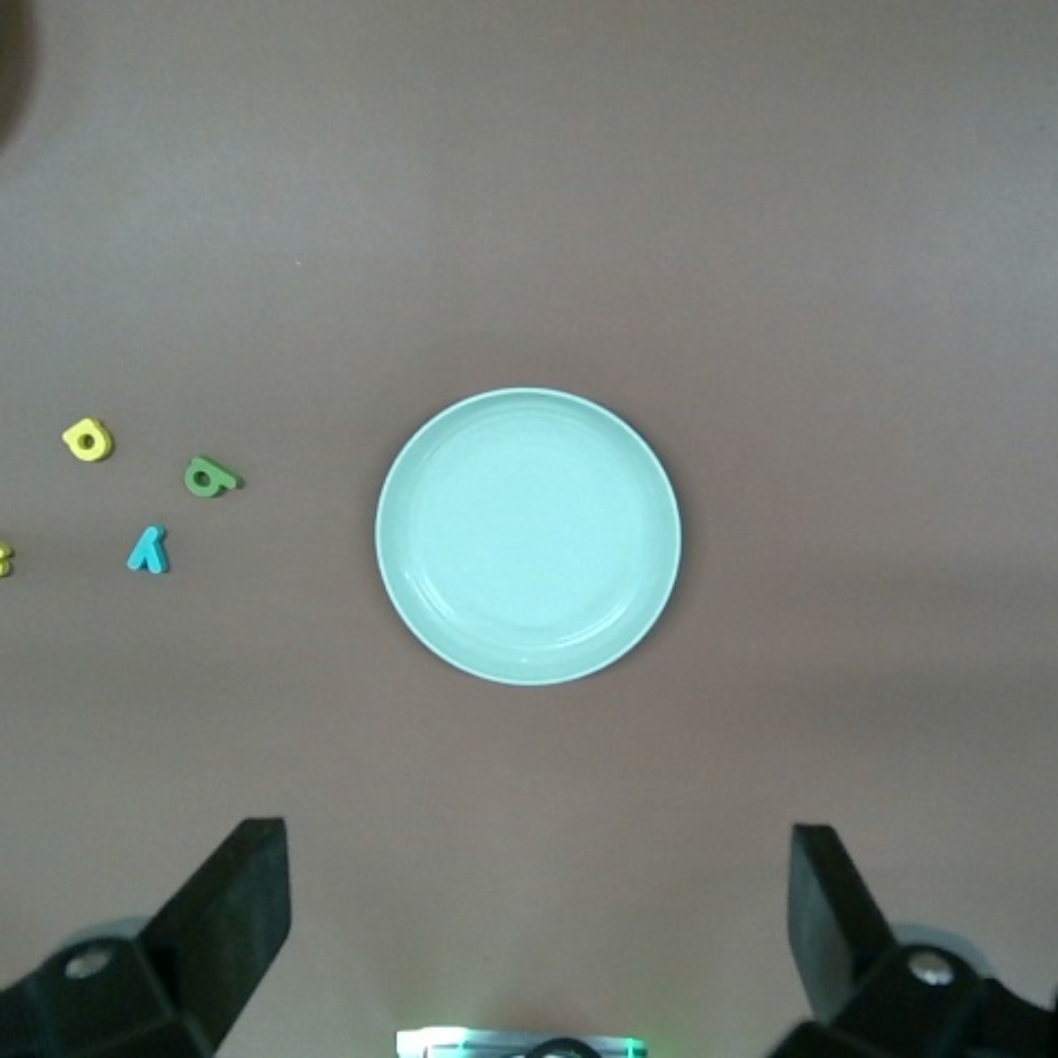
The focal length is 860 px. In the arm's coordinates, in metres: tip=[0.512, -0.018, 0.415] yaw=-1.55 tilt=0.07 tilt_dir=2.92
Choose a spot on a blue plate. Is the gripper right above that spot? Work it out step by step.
Blue plate: at (525, 508)
Spot straight below the gripper: (591, 507)
Error right in the picture ≈ -0.043 m
Error up in the picture ≈ 0.000 m
Picture right, in the arm's axes = (cos(yaw), sin(yaw)) = (cos(-1.55), sin(-1.55)) = (0.021, -1.000)
Picture up, in the arm's axes = (-sin(yaw), cos(yaw)) = (1.000, 0.021)
Move = error right × picture right + error up × picture up = -0.043 × (0.021, -1.000) + 0.000 × (1.000, 0.021) = (-0.001, 0.043) m
New position = tip + move = (0.512, -0.018) + (-0.001, 0.043) = (0.511, 0.025) m
Distance to move = √((-0.001)² + 0.043²) = 0.043 m
Lined up (within 0.02 m)? 0.043 ≥ 0.02, so no
